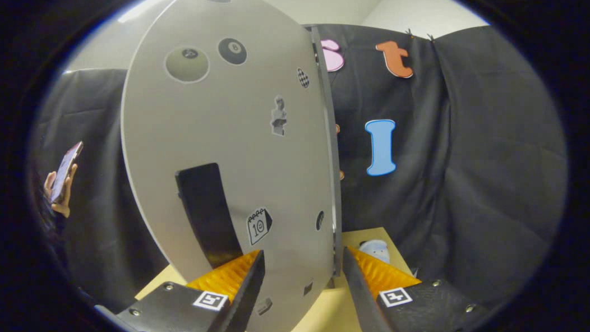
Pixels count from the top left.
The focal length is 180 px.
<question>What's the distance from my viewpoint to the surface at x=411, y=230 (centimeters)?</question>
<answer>About 93.7 cm</answer>
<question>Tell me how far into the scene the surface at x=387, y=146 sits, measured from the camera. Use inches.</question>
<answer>About 31.5 in</answer>
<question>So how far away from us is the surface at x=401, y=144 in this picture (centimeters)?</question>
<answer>About 78.4 cm</answer>
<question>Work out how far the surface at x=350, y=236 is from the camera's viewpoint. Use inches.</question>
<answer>About 37.1 in</answer>
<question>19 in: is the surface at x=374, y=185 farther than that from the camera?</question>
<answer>Yes</answer>
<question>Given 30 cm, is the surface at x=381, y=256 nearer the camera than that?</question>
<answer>No</answer>
